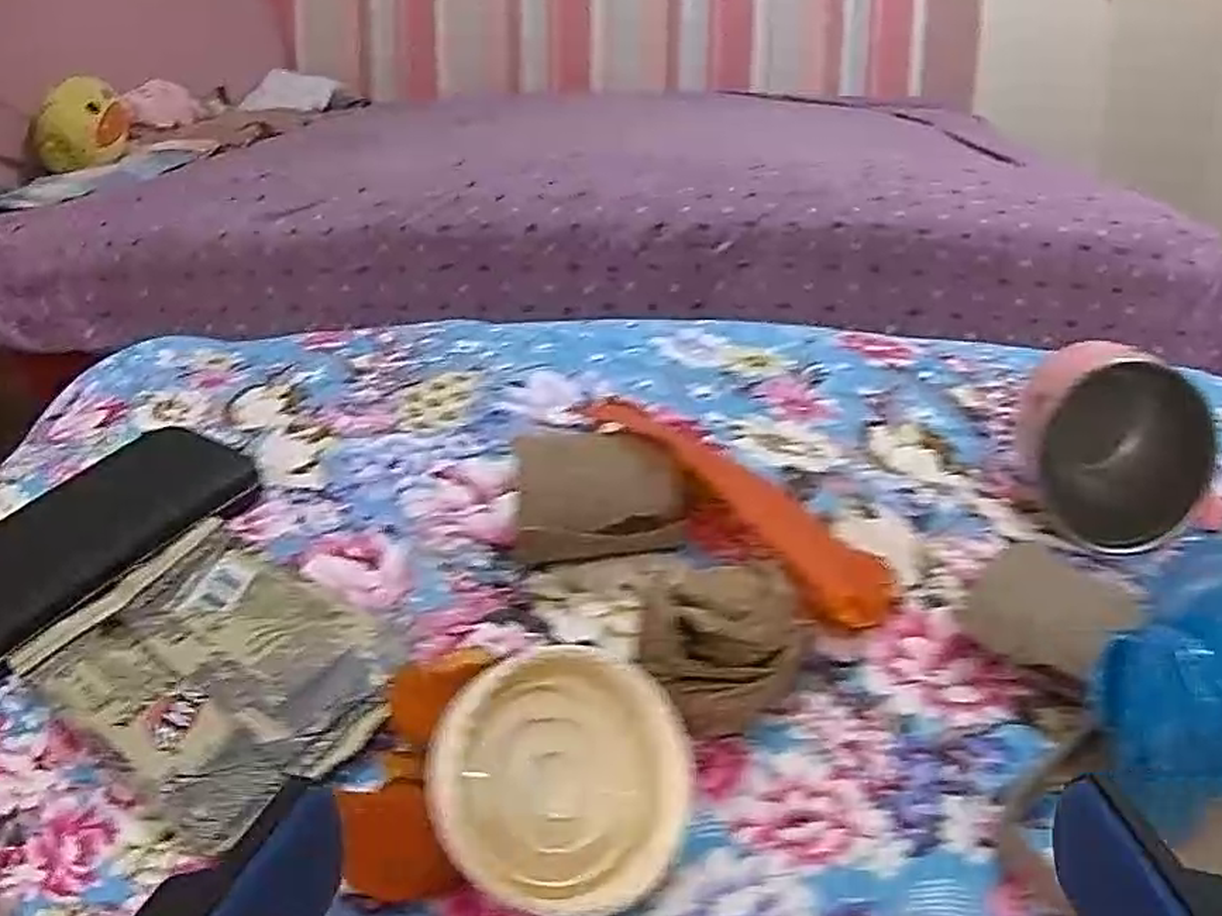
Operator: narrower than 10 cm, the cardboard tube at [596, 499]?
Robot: yes
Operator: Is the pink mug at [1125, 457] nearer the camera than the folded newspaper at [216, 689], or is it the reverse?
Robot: the folded newspaper
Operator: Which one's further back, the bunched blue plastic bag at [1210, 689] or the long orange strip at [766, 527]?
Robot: I'd go with the long orange strip.
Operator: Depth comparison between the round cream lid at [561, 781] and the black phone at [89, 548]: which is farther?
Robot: That's the black phone.
